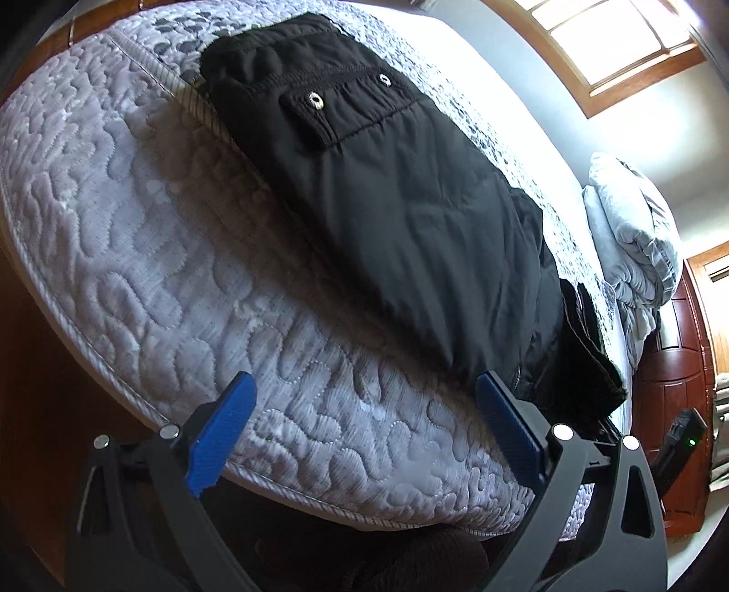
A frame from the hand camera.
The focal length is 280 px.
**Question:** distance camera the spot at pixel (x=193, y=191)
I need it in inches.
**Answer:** 5.3

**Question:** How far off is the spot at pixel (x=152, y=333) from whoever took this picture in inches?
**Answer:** 4.2

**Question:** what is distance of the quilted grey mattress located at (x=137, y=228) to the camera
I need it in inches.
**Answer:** 4.4

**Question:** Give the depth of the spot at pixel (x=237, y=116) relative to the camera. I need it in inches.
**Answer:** 4.6

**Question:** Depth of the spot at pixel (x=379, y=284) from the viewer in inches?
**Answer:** 6.0

